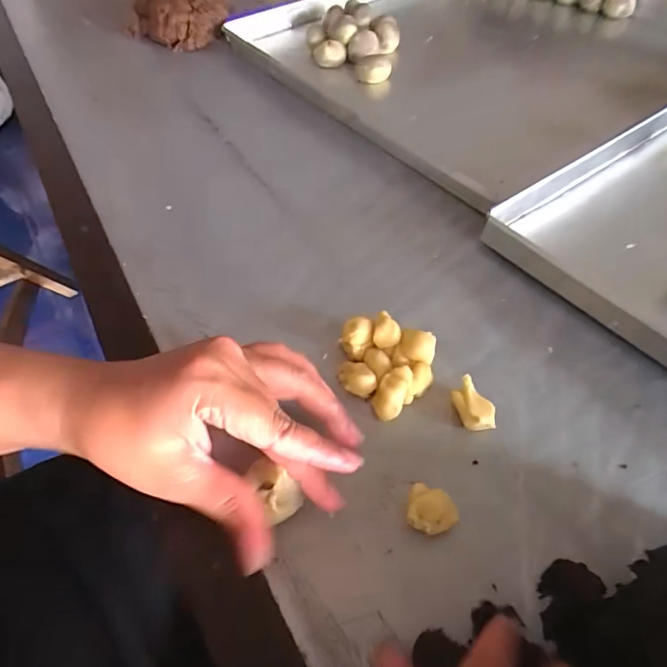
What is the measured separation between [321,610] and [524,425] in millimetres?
163

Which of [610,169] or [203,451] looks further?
[610,169]

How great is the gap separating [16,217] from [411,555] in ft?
7.519

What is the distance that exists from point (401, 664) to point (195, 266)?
1.021ft

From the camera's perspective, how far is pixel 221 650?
1.139 ft

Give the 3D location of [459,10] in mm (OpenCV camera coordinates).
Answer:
(222, -567, 800)

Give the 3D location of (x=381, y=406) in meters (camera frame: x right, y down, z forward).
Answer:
(0.031, 0.046, 0.289)

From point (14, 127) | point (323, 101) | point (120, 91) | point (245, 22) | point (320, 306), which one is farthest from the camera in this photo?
point (14, 127)

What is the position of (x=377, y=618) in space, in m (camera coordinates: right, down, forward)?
(0.022, 0.143, 0.228)

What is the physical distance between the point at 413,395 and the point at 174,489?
0.498 feet

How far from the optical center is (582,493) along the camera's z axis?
264 mm

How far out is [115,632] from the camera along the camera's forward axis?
33.5 centimetres

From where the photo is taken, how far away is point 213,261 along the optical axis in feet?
1.286

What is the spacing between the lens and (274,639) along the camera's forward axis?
352 mm

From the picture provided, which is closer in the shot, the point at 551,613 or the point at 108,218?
the point at 551,613

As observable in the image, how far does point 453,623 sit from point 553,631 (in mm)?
47

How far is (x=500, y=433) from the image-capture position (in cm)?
28.7

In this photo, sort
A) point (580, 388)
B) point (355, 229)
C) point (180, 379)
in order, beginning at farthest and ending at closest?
point (355, 229) > point (580, 388) > point (180, 379)

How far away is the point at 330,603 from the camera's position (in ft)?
0.762

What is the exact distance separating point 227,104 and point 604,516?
69.0 cm

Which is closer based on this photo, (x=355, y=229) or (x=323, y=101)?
(x=355, y=229)

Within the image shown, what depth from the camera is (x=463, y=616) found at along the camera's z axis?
0.227 m

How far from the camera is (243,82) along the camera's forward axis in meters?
0.640
